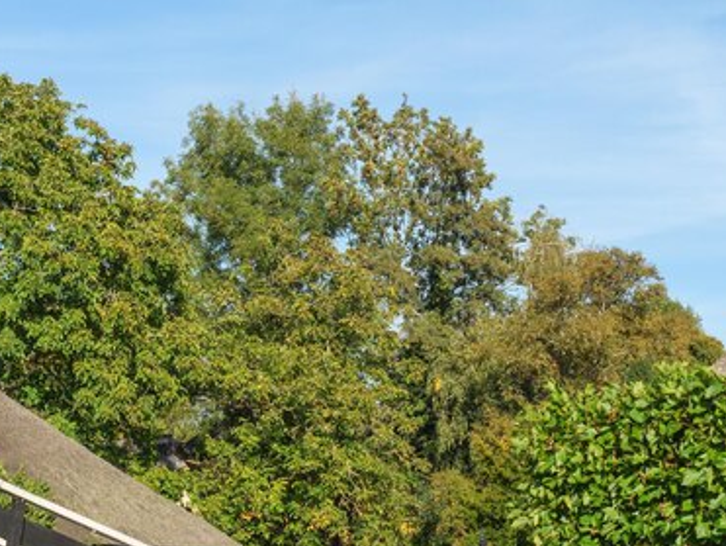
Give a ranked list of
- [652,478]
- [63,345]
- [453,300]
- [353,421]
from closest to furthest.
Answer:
1. [652,478]
2. [63,345]
3. [353,421]
4. [453,300]

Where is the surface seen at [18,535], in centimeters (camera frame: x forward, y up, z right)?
(1316, -220, -289)

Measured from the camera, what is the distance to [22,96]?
135ft

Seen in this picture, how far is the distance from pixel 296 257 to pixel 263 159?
36.9 feet

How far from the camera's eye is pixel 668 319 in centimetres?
5340

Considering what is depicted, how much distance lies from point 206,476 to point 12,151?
1334 cm

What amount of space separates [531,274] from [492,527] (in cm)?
1590

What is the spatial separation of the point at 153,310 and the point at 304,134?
985 inches

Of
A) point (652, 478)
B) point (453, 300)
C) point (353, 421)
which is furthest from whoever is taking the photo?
point (453, 300)

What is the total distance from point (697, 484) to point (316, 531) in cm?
3353

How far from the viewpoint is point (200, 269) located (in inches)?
2442

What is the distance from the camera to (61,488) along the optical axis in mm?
31281

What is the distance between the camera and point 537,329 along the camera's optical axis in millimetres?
51372

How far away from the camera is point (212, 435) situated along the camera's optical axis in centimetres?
5333

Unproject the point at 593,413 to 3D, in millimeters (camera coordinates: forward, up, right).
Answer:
(16432, -1498, 2455)

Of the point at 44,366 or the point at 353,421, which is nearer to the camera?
the point at 44,366

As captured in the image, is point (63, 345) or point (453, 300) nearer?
point (63, 345)

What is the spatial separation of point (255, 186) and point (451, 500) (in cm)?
2021

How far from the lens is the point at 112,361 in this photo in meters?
40.1

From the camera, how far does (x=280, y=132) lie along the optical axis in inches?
2537

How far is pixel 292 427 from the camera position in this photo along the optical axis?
1920 inches

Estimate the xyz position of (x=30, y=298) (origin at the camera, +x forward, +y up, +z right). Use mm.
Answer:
(38998, -632, -8265)

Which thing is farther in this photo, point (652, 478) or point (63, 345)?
point (63, 345)
